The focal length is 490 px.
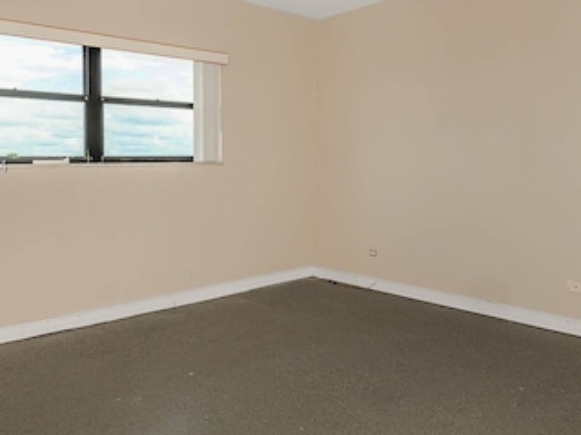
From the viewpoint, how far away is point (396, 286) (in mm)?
4562

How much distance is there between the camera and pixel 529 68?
339 cm

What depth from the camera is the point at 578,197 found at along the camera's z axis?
10.5 ft

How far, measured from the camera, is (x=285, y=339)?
139 inches

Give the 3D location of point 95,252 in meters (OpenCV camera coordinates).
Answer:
(-1.45, 0.24, 4.06)

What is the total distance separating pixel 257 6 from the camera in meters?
4.70

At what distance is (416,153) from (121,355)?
276 cm

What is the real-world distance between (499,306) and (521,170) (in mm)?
1079

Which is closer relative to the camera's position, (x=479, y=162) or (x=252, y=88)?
(x=479, y=162)

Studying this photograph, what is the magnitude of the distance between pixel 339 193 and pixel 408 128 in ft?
3.54

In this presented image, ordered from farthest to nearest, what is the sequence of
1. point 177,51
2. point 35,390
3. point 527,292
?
point 177,51, point 527,292, point 35,390

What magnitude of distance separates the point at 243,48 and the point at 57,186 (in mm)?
1999

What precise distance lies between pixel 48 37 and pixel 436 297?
3614 millimetres

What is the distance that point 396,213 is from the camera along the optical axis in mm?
4522

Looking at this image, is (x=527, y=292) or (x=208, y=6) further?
(x=208, y=6)

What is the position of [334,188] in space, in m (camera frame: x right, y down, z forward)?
(0.48, -0.32, 5.13)

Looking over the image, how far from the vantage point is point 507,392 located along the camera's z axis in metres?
2.57

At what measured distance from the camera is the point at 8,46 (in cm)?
363

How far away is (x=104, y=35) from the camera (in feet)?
12.7

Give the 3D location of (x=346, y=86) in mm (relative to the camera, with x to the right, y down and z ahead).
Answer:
(593, -1349, 4886)

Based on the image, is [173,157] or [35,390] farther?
[173,157]

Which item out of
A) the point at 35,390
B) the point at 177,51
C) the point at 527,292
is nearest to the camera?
the point at 35,390

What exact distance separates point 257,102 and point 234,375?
2701mm
